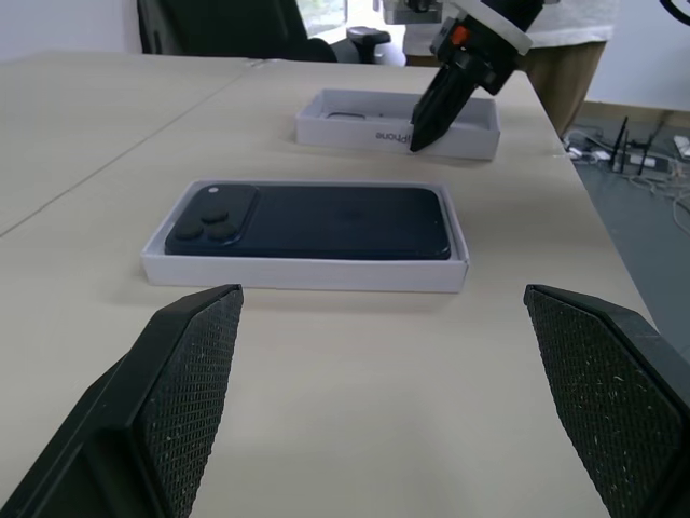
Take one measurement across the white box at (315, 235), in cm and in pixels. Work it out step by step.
Actual size ~ 17.8 cm
Edge pixels: (156, 232), (463, 238)
Size in the image = sqrt((463 - 156)**2 + (238 - 232)**2) = 307 px
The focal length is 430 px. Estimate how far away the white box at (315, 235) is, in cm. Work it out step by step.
Distance = focal length * actual size / size in the image = 430 * 17.8 / 307 = 24.9 cm
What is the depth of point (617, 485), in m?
0.07
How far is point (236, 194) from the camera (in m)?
0.27
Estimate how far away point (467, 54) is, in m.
0.32
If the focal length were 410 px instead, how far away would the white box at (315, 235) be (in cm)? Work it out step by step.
Distance = focal length * actual size / size in the image = 410 * 17.8 / 307 = 23.8 cm
